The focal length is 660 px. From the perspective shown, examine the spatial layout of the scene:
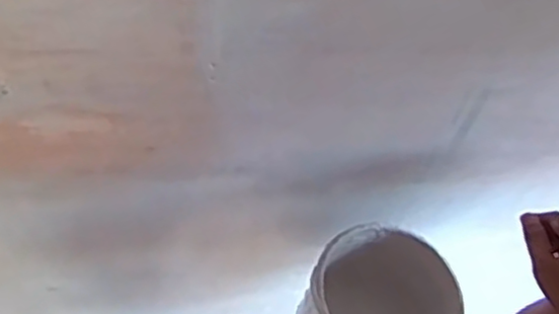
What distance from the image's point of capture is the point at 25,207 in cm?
88.8

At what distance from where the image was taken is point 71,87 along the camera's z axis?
63.8 cm

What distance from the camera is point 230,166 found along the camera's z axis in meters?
0.81

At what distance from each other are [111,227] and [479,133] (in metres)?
0.54

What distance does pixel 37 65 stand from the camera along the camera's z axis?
0.60m

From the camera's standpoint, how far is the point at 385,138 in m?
0.78

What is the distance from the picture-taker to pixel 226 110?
69.3 centimetres

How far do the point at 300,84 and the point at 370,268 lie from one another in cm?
34.8

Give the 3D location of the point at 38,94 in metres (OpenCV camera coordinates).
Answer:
(-0.245, -0.063, 0.643)

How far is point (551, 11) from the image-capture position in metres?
0.59

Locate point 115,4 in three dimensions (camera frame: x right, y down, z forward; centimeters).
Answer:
(-13.9, -12.9, 53.5)

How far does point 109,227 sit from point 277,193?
0.27 m

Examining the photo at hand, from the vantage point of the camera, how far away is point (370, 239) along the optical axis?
0.92m

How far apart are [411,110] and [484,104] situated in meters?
0.07

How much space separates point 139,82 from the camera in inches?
25.35

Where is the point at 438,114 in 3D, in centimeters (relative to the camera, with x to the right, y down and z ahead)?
(17.1, -4.8, 73.8)

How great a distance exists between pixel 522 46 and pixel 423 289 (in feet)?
1.27

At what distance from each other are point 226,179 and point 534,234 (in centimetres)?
35.2
